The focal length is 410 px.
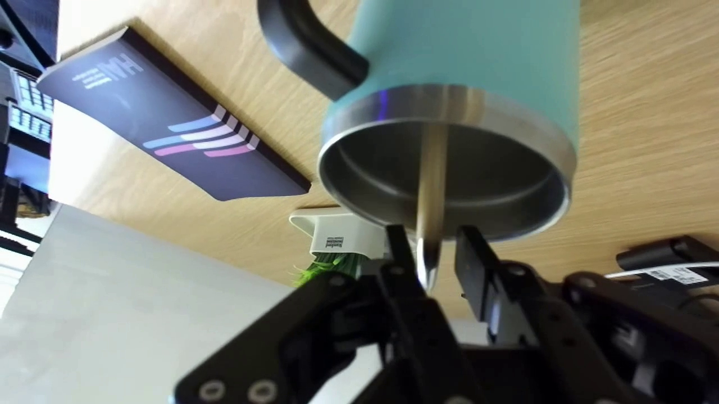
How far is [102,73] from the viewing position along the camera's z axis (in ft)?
1.02

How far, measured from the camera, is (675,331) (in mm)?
99

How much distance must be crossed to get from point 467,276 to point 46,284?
35.20 inches

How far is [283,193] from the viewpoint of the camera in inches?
17.36

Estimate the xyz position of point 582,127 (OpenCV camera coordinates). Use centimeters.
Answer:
(14.7, -5.0, 27.3)

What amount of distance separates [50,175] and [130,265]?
0.30 meters

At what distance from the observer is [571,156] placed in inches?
5.19

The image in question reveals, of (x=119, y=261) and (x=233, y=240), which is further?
(x=119, y=261)

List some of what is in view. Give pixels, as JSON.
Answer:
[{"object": "slim pen", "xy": [431, 184]}]

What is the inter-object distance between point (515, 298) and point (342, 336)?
49 mm

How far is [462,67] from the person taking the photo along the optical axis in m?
0.12

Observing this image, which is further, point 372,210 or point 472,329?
point 472,329

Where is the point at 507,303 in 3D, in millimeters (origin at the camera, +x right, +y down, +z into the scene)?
(40, 27, 112)

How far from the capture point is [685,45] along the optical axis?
204mm

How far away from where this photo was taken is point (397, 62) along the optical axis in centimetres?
13.0

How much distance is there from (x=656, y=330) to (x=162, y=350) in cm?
93.5

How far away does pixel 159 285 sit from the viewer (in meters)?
0.87

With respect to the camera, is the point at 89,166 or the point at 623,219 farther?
the point at 89,166
